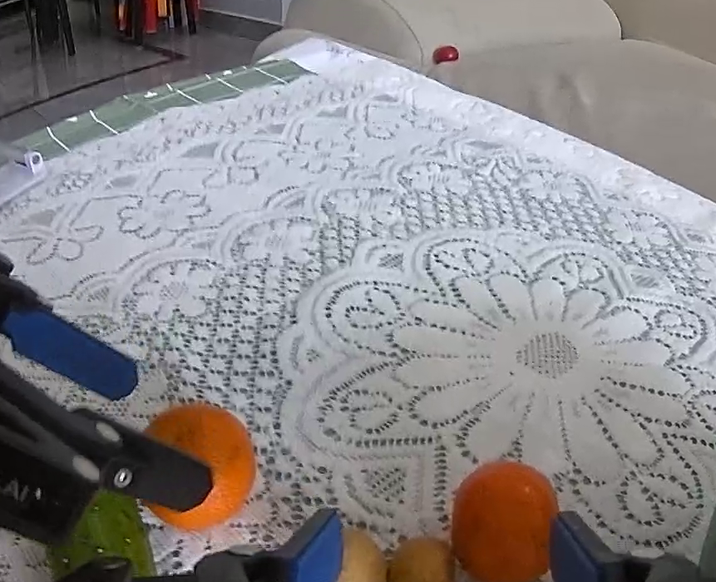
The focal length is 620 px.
Q: Distance from pixel <219, 55> to pixel <372, 328> (centimeters)?
A: 228.1
Q: Pixel <712, 114> to pixel <683, 45>, how far (centimeters)?
A: 53.2
Q: Tell me how far into the scene pixel <190, 546> sits, measured from the camera. [centimeters]
A: 21.5
Q: Depth reading at pixel <712, 114> (centimeters)?
A: 63.6
Q: Taking 30 cm as the threshold, is pixel <432, 219> beyond it from the camera? Reply YES or NO.
A: YES
Q: Looking at this photo, what's the depth of pixel <163, 36> (centimeters)?
A: 261.5
Q: Depth ordering question: pixel <219, 55> in front of pixel <683, 45> relative to the camera? Reply YES or NO.
A: NO
